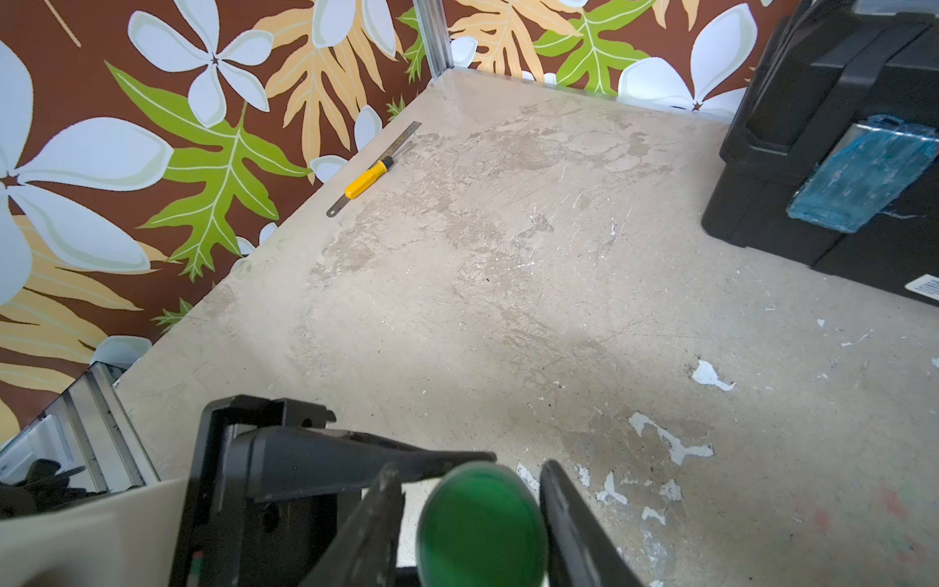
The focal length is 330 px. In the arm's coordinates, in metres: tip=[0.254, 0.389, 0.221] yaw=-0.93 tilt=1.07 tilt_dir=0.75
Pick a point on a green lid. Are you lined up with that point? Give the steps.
Green lid: pixel (483, 524)
Where the gripper would land if lowered straight down: (469, 481)
Error right in the image ~ 0.006 m
Error up in the image ~ -0.009 m
Image right, in the arm's axes = (cos(yaw), sin(yaw)) = (cos(-0.93), sin(-0.93)) = (0.598, -0.802)
Image up, in the arm's axes = (-sin(yaw), cos(yaw)) = (0.802, 0.598)
Move = error right * image right + error up * image up = 0.006 * (0.598, -0.802) + (-0.009) * (0.802, 0.598) = (-0.004, -0.010) m
Target = tip + move = (0.254, 0.389) + (-0.004, -0.010) = (0.250, 0.379) m
Distance to move = sqrt((-0.004)**2 + (-0.010)**2) = 0.011 m
Lined up (within 0.02 m)? 0.011 < 0.02, so yes
